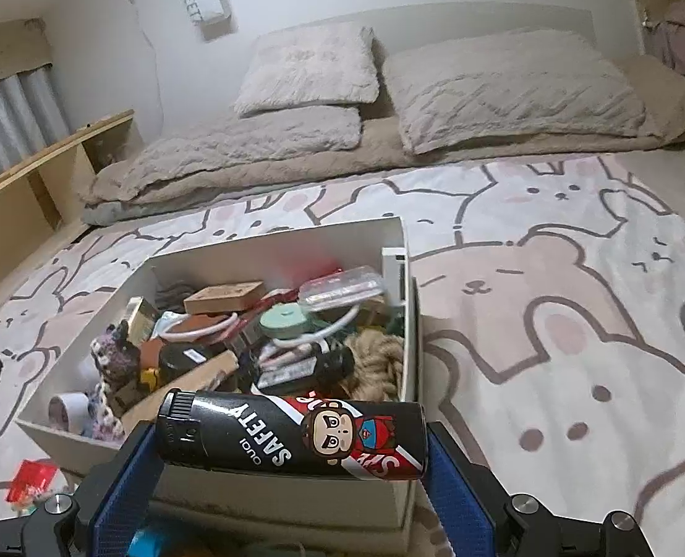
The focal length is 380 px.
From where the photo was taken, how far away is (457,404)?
0.970 ft

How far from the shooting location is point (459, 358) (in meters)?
0.340

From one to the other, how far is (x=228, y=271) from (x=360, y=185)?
0.395m

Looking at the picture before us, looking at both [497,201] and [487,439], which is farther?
[497,201]

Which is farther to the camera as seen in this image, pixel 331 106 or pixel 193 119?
pixel 193 119

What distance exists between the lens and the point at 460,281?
17.45 inches

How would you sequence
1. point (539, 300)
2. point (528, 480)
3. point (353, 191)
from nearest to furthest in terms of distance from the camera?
point (528, 480) → point (539, 300) → point (353, 191)

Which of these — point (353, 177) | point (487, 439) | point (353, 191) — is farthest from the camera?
point (353, 177)

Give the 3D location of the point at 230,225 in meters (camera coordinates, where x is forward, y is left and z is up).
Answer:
(0.746, 0.223, 0.110)

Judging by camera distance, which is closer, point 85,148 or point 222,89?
point 85,148

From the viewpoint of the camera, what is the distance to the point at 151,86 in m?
1.169

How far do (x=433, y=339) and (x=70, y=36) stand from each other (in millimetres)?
1686

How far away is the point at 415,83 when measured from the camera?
88.3 cm

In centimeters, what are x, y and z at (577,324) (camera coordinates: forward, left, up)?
(33.7, -24.3, -3.8)

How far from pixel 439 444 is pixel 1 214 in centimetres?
137.1

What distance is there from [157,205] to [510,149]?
0.878m

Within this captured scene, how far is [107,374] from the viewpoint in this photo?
0.838 ft

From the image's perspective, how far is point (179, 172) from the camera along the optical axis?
35.24 inches

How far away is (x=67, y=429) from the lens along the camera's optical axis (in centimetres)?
24.3

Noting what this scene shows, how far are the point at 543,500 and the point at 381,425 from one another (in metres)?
0.202

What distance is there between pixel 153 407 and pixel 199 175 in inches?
30.93

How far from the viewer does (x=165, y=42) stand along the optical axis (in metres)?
1.074

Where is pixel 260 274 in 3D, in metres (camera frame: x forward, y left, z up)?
(0.412, 0.089, 0.005)
